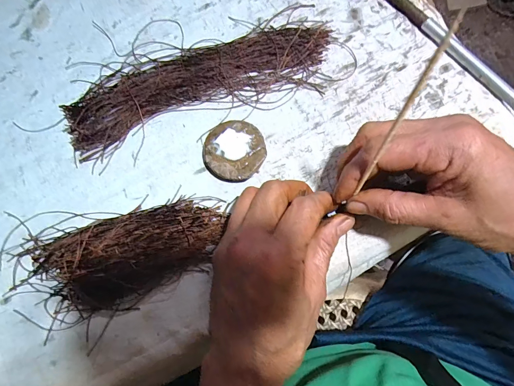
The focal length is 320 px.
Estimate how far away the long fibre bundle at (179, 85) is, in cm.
27.3
